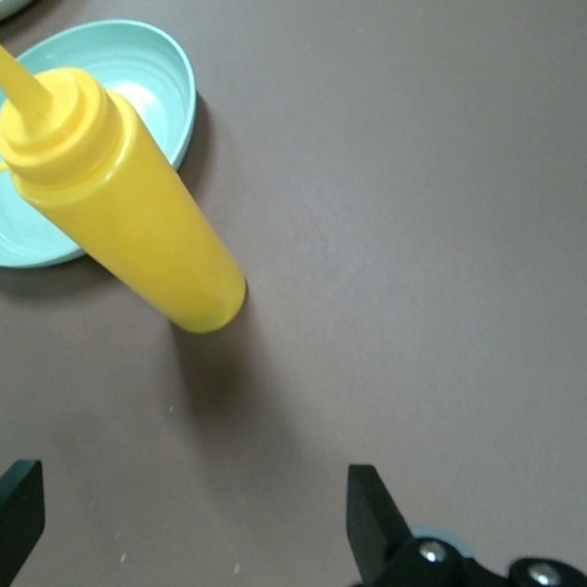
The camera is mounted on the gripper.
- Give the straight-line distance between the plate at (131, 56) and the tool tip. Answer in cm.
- 31.2 cm
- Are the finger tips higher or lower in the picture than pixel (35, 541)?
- higher
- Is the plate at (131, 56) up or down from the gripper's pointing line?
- up
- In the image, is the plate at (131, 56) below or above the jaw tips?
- above
